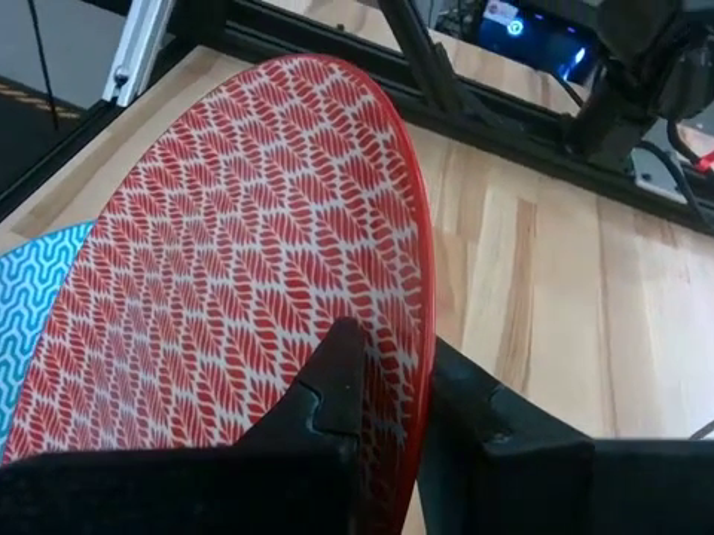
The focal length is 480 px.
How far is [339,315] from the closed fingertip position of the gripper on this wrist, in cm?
1.6

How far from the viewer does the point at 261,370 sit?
0.125 metres

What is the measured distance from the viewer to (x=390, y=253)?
0.102 m

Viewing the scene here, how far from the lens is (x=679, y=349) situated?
32.3 cm

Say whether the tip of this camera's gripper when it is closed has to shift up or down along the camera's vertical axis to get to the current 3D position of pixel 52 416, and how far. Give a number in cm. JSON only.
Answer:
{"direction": "down", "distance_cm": 3.3}

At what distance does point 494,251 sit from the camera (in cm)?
33.4

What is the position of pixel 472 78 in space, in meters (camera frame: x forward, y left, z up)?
(0.469, -0.112, 0.184)

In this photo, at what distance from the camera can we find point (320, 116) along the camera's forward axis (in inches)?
5.06

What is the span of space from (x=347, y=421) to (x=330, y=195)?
6.9cm

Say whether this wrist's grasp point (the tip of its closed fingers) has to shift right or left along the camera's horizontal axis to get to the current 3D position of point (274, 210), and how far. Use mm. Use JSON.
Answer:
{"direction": "left", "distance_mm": 33}

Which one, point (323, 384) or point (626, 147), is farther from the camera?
point (626, 147)

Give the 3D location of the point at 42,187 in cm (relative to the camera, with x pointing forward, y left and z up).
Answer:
(27.1, 17.8, 4.5)

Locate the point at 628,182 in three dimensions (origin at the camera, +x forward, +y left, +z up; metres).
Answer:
(0.405, -0.228, 0.072)

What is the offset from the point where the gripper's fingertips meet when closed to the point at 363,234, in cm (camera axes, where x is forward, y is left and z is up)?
(0.1, 0.8, 2.5)

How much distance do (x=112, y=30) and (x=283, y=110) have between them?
12.33 inches

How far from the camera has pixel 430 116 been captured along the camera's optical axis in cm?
39.7

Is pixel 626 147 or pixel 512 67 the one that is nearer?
pixel 626 147

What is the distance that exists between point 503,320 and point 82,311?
22.8 cm

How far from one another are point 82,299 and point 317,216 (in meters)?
0.108

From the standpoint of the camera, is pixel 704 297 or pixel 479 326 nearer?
pixel 479 326

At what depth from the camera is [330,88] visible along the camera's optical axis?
0.127 m

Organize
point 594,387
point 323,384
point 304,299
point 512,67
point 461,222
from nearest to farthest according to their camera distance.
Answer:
point 323,384
point 304,299
point 594,387
point 461,222
point 512,67

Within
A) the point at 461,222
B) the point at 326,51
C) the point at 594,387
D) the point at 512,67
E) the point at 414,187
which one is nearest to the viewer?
the point at 414,187

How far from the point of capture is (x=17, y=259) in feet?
0.719

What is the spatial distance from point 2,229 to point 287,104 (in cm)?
20.0

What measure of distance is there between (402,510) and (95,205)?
0.854 ft

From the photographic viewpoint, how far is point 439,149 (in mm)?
388
